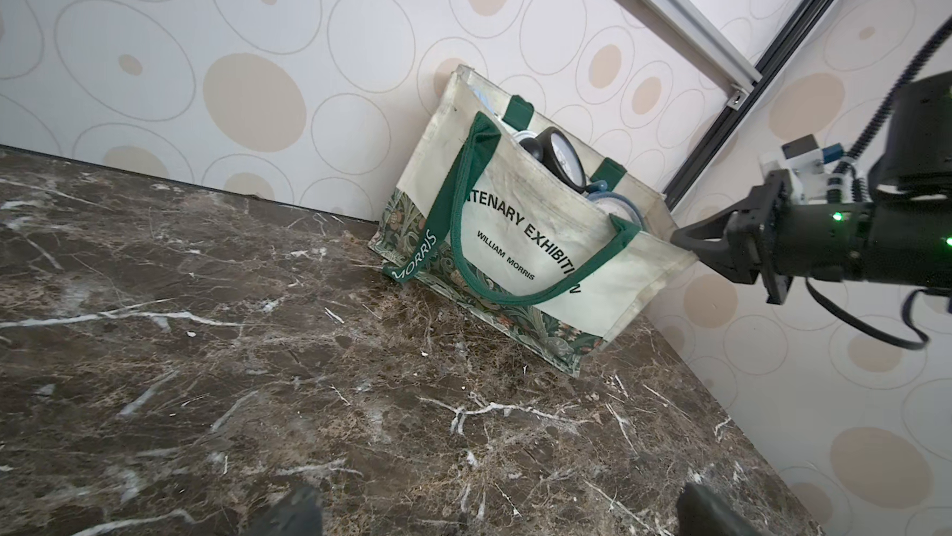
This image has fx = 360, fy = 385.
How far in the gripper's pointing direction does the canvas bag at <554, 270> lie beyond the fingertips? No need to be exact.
32 centimeters

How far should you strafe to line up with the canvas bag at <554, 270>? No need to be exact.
Right: 6 centimeters

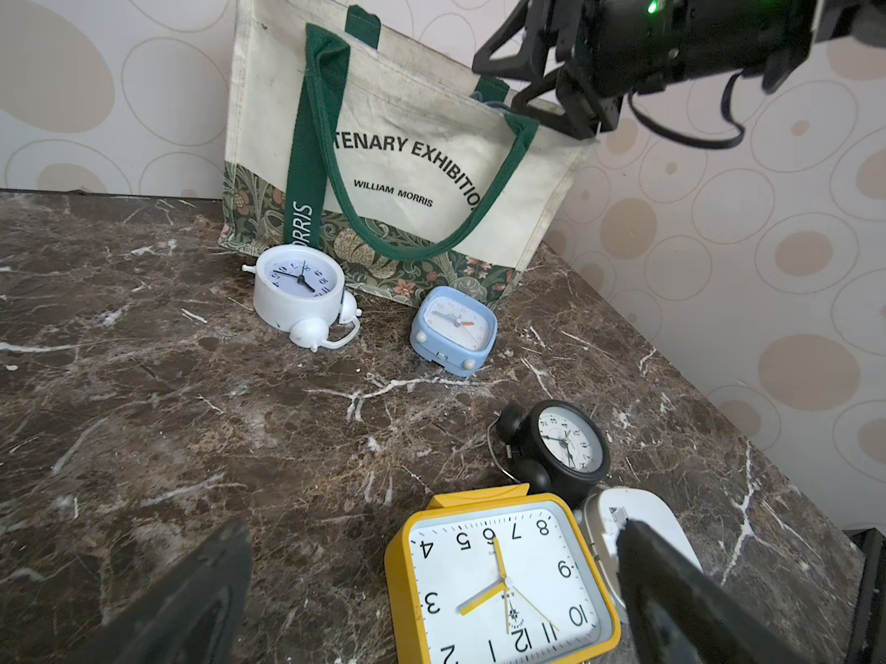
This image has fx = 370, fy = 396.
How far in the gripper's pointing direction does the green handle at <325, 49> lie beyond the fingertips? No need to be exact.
29 centimeters

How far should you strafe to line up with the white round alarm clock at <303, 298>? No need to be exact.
Left: 12 centimeters

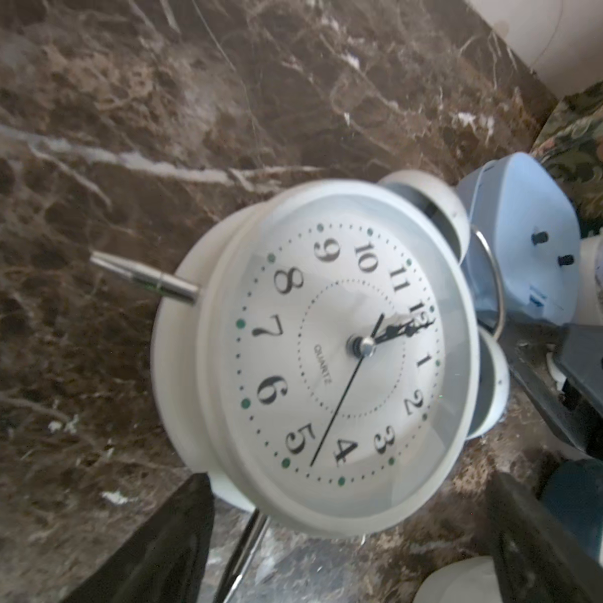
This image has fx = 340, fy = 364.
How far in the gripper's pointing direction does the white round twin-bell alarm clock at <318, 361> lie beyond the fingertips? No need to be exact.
2 centimeters

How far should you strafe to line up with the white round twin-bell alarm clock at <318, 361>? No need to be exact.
Left: 1 centimeter

